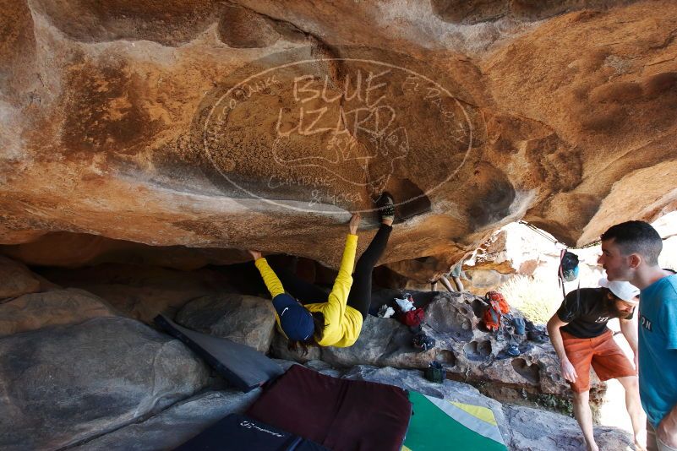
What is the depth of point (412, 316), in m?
4.707
